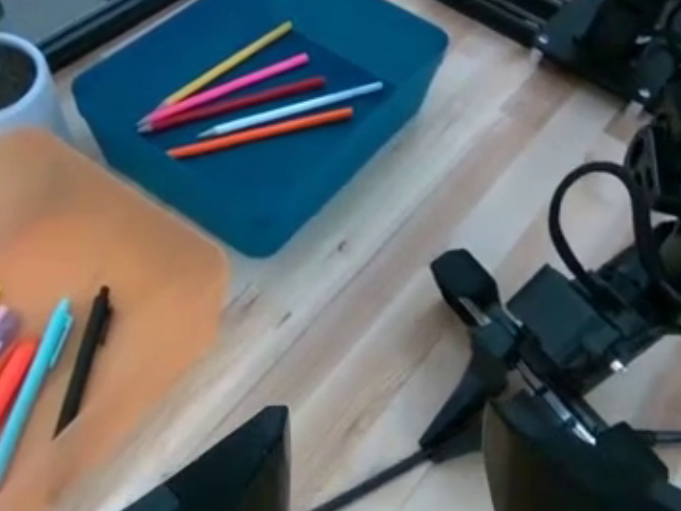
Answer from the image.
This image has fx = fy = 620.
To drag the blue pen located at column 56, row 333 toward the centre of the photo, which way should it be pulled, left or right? Right.
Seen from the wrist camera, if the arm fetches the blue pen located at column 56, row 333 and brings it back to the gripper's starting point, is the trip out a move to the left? Yes.
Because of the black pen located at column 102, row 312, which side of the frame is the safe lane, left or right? Right.
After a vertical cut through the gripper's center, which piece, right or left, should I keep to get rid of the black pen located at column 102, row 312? Right.
